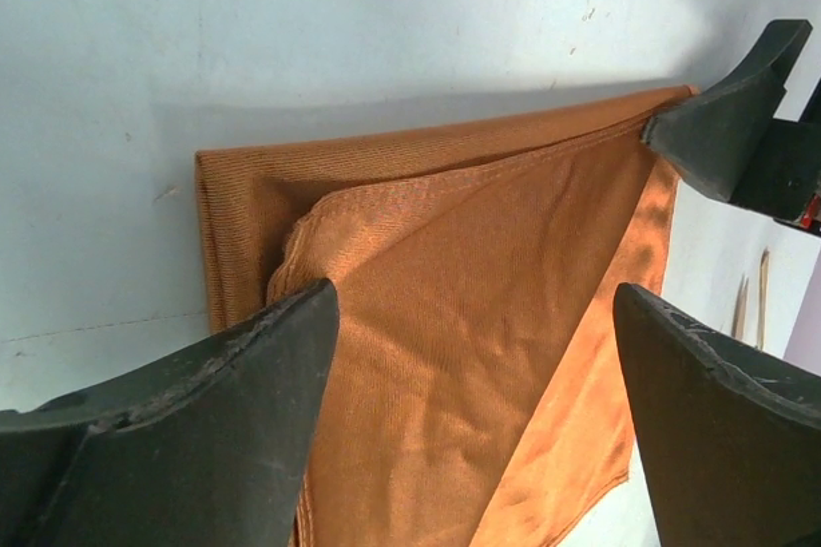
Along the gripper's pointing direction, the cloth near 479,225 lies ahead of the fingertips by 41 millimetres.
